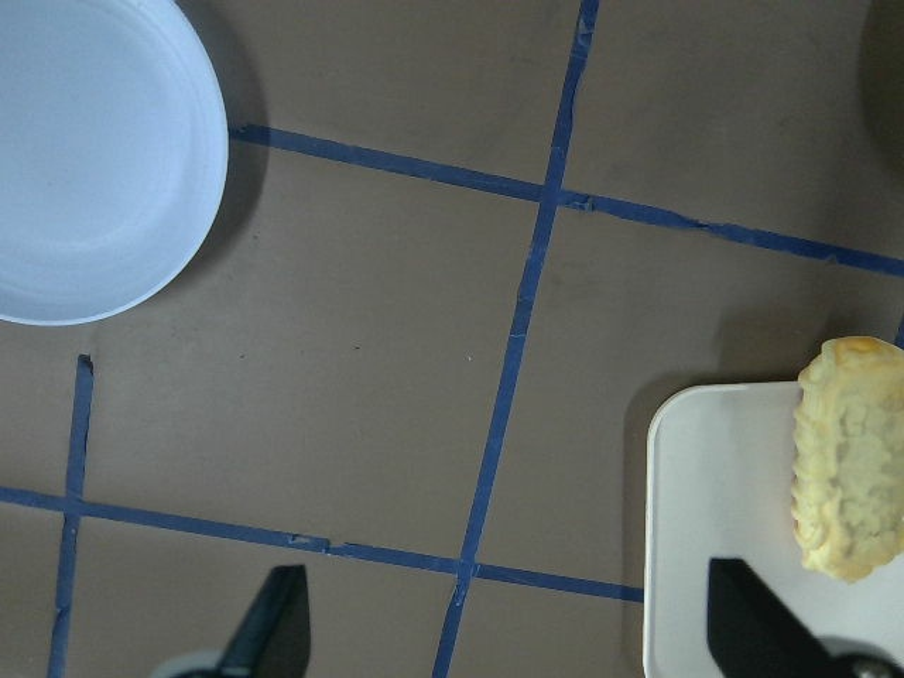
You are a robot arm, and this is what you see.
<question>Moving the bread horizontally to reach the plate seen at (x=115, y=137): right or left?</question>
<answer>left</answer>
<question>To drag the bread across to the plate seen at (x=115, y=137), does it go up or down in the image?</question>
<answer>up</answer>
